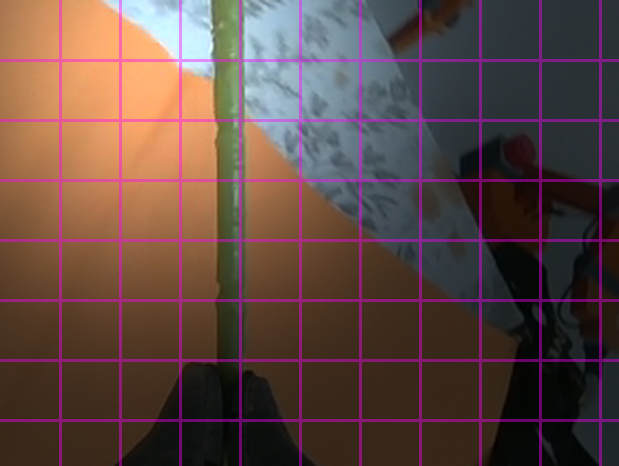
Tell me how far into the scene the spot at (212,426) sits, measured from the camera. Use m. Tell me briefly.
0.111 m.
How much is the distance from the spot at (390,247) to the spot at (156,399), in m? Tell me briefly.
0.205 m or so.
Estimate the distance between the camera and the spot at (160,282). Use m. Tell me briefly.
About 0.394 m from the camera.
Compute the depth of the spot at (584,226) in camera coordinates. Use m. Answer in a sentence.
It's about 0.632 m away.
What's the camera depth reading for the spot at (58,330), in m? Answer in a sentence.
It's about 0.347 m away.
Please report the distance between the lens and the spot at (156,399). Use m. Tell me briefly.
0.370 m.
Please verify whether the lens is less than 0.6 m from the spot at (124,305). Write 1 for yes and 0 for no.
1
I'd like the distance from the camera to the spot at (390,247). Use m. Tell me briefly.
About 0.524 m.
